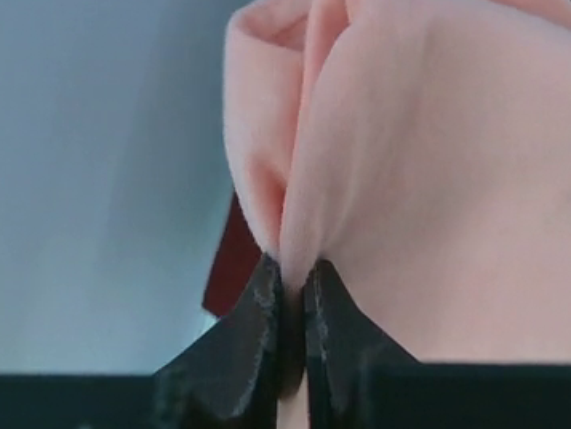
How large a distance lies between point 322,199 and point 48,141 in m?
0.164

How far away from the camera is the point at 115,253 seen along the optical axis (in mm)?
323

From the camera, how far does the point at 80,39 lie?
0.816ft

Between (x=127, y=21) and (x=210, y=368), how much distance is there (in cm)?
21.6

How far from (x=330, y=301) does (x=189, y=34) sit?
21.9 cm

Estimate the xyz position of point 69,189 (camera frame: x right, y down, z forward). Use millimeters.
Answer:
(-94, -11, 278)

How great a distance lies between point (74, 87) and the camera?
257 mm

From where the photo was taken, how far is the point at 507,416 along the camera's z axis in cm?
3.2

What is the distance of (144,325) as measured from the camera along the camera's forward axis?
369mm

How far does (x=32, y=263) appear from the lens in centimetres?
27.9

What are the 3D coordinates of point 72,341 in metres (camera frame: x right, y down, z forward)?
(-0.107, 0.064, 0.324)

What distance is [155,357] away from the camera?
39.2 cm

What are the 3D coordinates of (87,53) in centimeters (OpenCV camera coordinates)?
(-8.0, -6.5, 25.5)

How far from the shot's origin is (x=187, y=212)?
35.9 centimetres

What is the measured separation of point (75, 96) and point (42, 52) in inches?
1.04

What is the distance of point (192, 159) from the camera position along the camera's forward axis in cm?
34.1

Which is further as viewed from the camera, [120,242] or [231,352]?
[120,242]

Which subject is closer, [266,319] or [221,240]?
[266,319]

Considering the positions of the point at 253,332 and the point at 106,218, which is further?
the point at 106,218

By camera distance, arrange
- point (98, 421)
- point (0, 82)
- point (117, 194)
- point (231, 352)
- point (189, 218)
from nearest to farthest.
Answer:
point (98, 421), point (231, 352), point (0, 82), point (117, 194), point (189, 218)

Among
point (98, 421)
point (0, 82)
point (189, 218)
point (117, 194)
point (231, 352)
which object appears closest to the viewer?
point (98, 421)

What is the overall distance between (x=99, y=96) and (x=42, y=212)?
2.16 inches

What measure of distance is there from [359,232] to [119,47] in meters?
0.165
